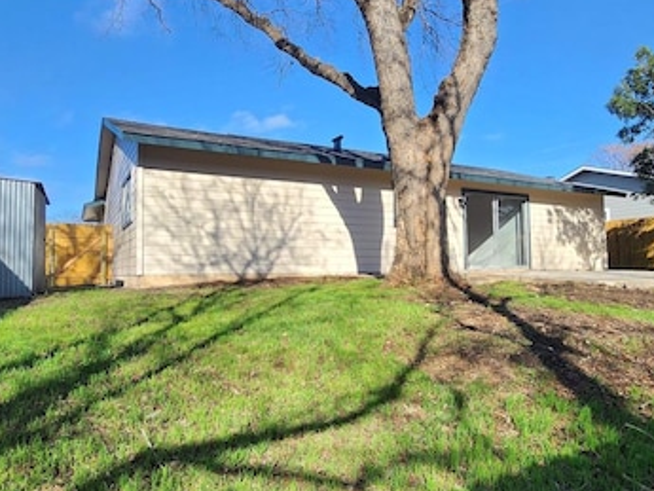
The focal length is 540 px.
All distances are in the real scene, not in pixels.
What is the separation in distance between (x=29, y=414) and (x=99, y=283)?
12.3 m

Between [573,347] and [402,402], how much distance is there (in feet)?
6.07

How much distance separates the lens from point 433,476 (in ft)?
8.57

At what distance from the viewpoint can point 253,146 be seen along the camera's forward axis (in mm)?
10036

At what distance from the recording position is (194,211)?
10.0m

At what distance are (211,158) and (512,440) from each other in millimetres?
8285

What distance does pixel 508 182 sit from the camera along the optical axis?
1330 centimetres

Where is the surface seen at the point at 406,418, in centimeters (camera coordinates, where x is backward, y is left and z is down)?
(-328, -50, 107)

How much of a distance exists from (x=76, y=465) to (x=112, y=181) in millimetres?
12391

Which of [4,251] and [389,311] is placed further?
[4,251]

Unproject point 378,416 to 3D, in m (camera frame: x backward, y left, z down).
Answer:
(-3.29, -0.32, 1.06)

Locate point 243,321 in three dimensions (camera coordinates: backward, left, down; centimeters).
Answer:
(-548, 83, 78)

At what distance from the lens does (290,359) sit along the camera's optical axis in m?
4.24

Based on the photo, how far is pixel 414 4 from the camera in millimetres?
8452

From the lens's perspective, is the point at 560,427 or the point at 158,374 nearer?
the point at 560,427

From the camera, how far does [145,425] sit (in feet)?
10.1

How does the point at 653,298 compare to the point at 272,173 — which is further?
the point at 272,173

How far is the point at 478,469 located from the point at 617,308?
424cm

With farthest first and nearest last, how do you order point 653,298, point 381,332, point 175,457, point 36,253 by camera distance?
point 36,253 → point 653,298 → point 381,332 → point 175,457

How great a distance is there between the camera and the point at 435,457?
9.20 feet

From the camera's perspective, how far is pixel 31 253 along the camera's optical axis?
983 cm

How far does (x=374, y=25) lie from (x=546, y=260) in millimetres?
9719

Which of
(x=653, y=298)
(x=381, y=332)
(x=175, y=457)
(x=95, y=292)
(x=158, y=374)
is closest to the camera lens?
(x=175, y=457)
